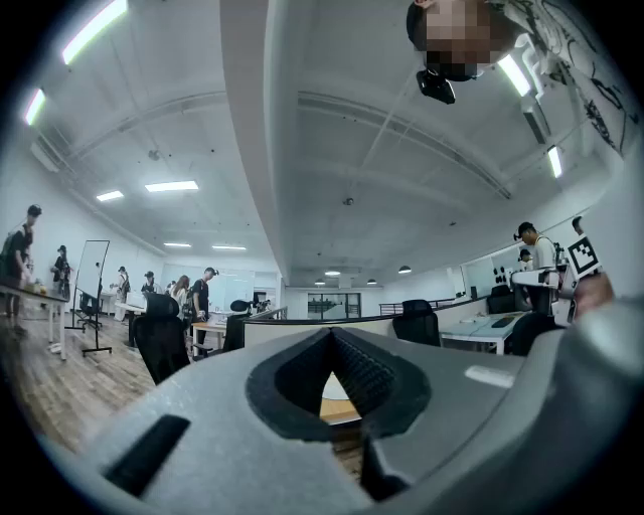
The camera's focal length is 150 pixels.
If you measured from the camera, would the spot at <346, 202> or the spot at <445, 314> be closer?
The spot at <445, 314>.
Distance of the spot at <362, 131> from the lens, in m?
Around 1.96m.
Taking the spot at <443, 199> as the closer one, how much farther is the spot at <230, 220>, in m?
Around 1.00m.
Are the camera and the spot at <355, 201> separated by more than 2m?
Yes.
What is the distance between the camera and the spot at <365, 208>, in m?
Around 3.86m.
